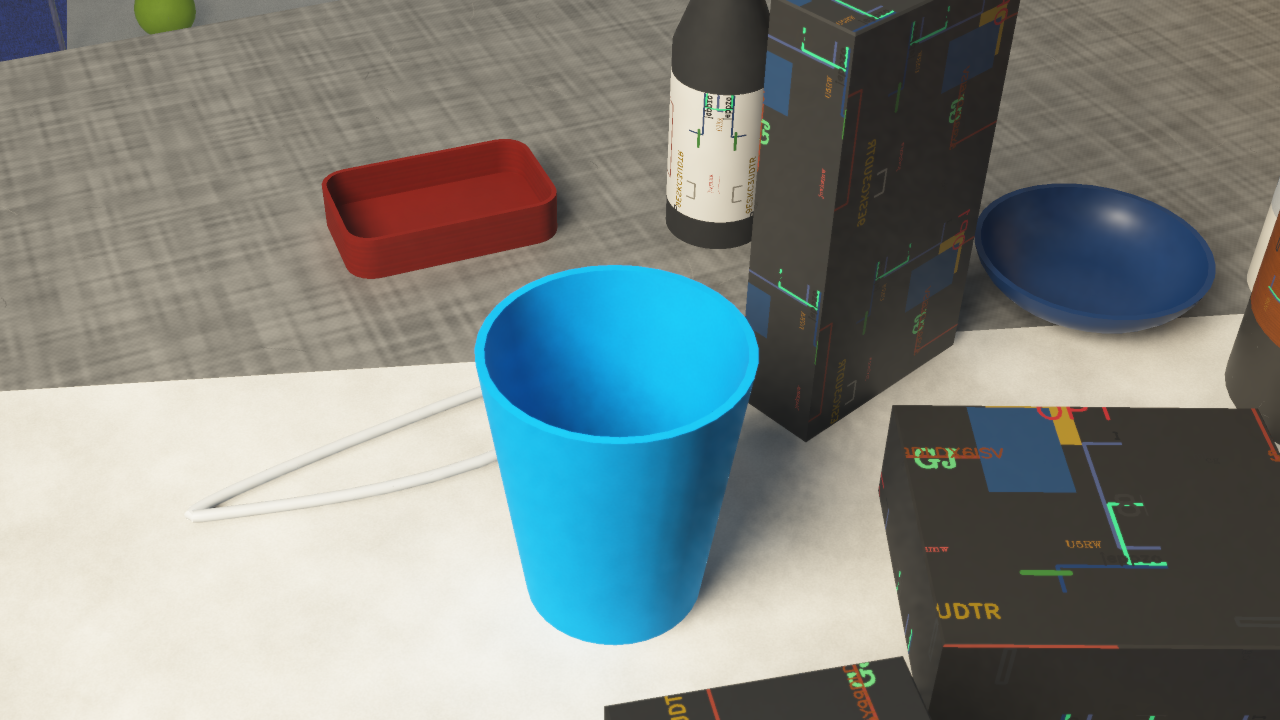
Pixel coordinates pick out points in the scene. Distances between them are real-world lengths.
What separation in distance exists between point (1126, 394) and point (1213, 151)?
216 mm

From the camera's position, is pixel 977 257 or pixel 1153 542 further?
pixel 977 257

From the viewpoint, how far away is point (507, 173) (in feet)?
2.441

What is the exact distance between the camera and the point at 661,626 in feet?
1.703

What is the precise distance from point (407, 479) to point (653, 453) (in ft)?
0.514

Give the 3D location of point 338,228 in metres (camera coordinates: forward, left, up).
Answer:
(0.680, 0.135, 0.059)

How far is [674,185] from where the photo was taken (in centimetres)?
69.5

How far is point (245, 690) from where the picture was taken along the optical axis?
1.645 ft

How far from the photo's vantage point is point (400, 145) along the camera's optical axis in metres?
0.768

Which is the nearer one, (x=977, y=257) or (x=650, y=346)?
(x=650, y=346)

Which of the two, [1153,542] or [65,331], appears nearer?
[1153,542]

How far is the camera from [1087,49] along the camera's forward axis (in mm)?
863

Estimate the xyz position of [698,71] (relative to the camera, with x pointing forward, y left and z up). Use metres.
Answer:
(0.649, -0.025, 0.123)

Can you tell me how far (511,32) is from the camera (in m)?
0.864

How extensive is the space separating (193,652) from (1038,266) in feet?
1.317

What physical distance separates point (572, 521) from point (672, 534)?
0.108ft

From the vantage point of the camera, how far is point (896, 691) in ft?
1.349
